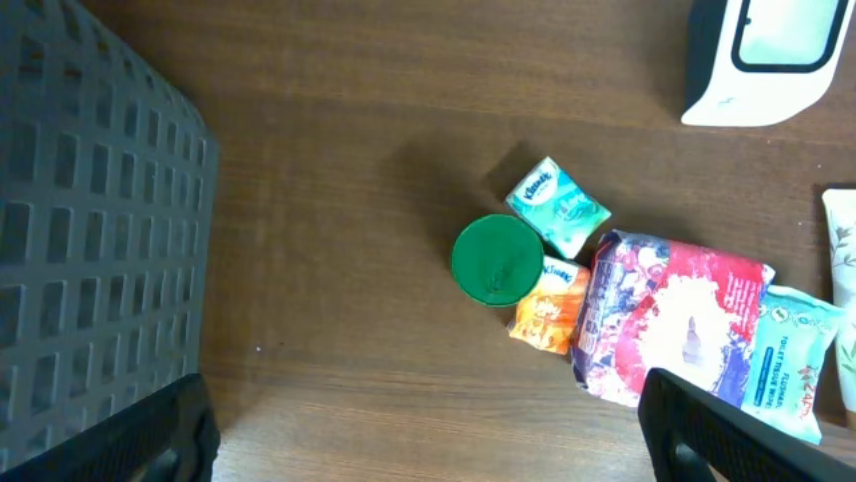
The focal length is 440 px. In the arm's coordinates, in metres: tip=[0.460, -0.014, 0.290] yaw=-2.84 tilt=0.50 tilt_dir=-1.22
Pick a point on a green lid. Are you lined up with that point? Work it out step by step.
Green lid: pixel (498, 252)
Spot straight below the gripper: (437, 295)
Error right in the picture ≈ 0.044 m
Error up in the picture ≈ 0.037 m
Picture right, in the arm's axes = (cos(yaw), sin(yaw)) = (cos(-2.84), sin(-2.84)) = (-0.955, -0.297)
Picture up, in the arm's axes = (-sin(yaw), cos(yaw)) = (0.297, -0.955)
Move = error right · picture right + error up · picture up = 0.044 · (-0.955, -0.297) + 0.037 · (0.297, -0.955) = (-0.031, -0.048) m
New position = tip + move = (0.460, -0.014) + (-0.031, -0.048) = (0.429, -0.062) m
Distance to move = √((-0.031)² + (-0.048)²) = 0.057 m
Lined up (within 0.02 m)? 0.057 ≥ 0.02, so no
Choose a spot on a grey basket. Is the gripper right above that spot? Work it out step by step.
Grey basket: pixel (109, 145)
Spot straight below the gripper: (437, 295)
Error right in the picture ≈ -0.183 m
Error up in the picture ≈ 0.094 m
Picture right, in the arm's axes = (cos(yaw), sin(yaw)) = (cos(-2.84), sin(-2.84)) = (-0.955, -0.297)
Picture up, in the arm's axes = (-sin(yaw), cos(yaw)) = (0.297, -0.955)
Move = error right · picture right + error up · picture up = -0.183 · (-0.955, -0.297) + 0.094 · (0.297, -0.955) = (0.203, -0.035) m
New position = tip + move = (0.460, -0.014) + (0.203, -0.035) = (0.663, -0.049) m
Distance to move = √(0.203² + (-0.035)²) = 0.206 m
Lined up (within 0.02 m)? 0.206 ≥ 0.02, so no
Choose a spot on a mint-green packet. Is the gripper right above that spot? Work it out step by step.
Mint-green packet: pixel (800, 320)
Spot straight below the gripper: (437, 295)
Error right in the picture ≈ 0.292 m
Error up in the picture ≈ -0.015 m
Picture right, in the arm's axes = (cos(yaw), sin(yaw)) = (cos(-2.84), sin(-2.84)) = (-0.955, -0.297)
Picture up, in the arm's axes = (-sin(yaw), cos(yaw)) = (0.297, -0.955)
Move = error right · picture right + error up · picture up = 0.292 · (-0.955, -0.297) + (-0.015) · (0.297, -0.955) = (-0.283, -0.072) m
New position = tip + move = (0.460, -0.014) + (-0.283, -0.072) = (0.177, -0.086) m
Distance to move = √((-0.283)² + (-0.072)²) = 0.292 m
Lined up (within 0.02 m)? 0.292 ≥ 0.02, so no
